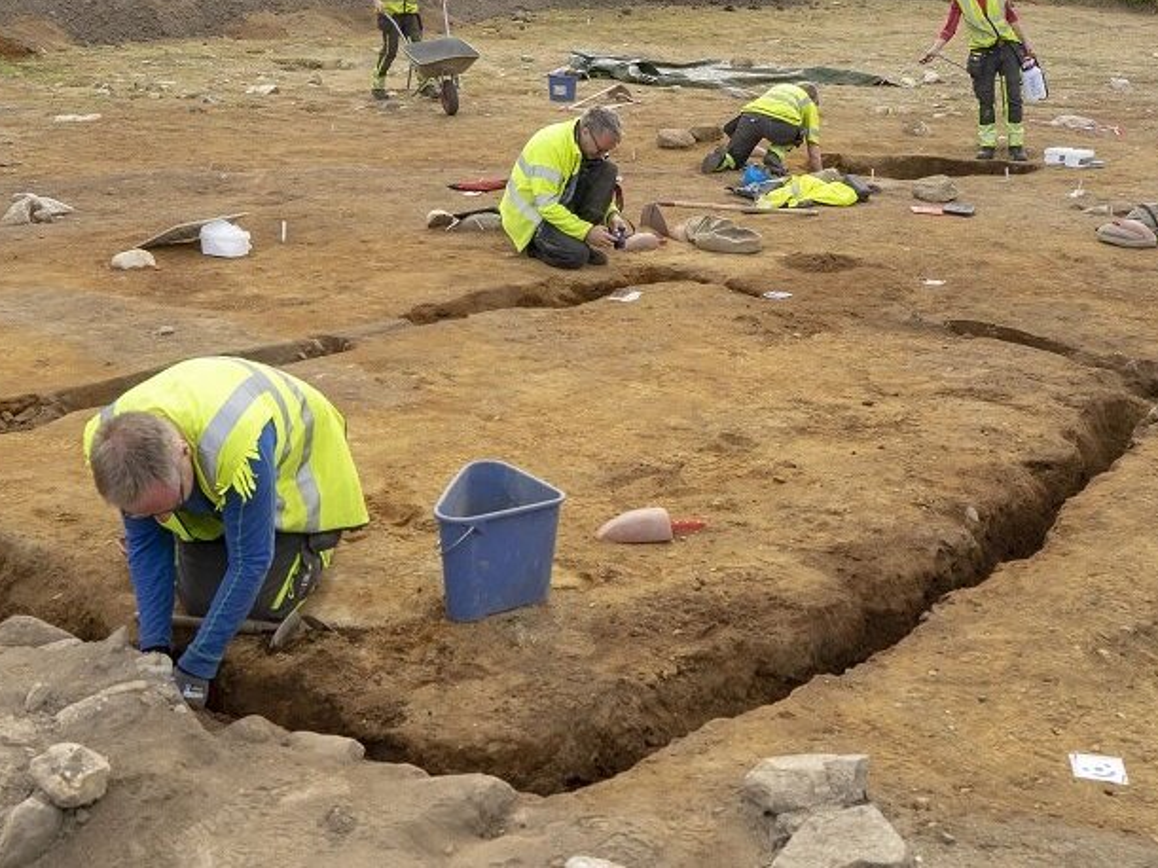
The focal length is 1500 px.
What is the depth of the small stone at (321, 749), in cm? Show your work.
Edge pixels: (286, 739), (365, 754)
Actual size ≈ 20.1 cm
Apparent size = √((365 - 286)² + (754 - 739)²) = 80 px
Distance from the camera = focal length · actual size / apparent size = 1500 · 20.1 / 80 = 376.9 cm
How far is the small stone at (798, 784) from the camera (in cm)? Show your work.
Edge pixels: (742, 789), (869, 774)
Actual size ≈ 29.6 cm
Apparent size = √((869 - 742)² + (789 - 774)²) = 128 px
Distance from the camera = focal length · actual size / apparent size = 1500 · 29.6 / 128 = 346.9 cm
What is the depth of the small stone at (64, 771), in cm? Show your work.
Edge pixels: (28, 775), (111, 775)
Actual size ≈ 18.9 cm
Apparent size = 111 - 28 = 83 px
Distance from the camera = focal length · actual size / apparent size = 1500 · 18.9 / 83 = 341.6 cm
